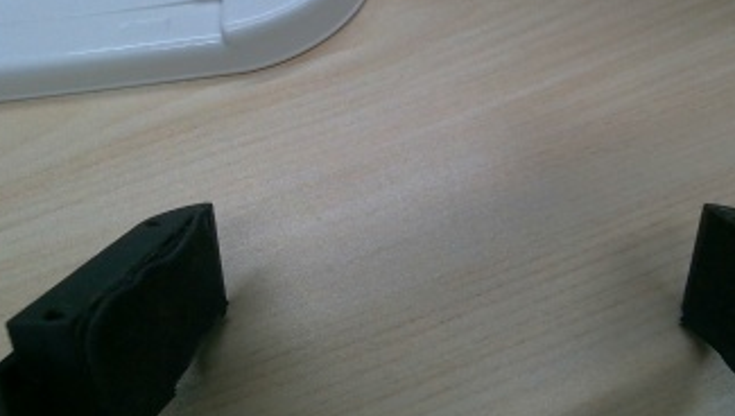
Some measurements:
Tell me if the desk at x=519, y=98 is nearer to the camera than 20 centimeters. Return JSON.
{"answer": true}

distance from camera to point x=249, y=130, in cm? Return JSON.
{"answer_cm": 12.4}

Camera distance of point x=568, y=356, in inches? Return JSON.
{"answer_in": 3.7}

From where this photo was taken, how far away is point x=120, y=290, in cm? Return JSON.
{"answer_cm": 6.6}

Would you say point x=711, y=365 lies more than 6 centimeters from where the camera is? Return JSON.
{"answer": true}

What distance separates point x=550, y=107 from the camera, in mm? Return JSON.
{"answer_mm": 119}

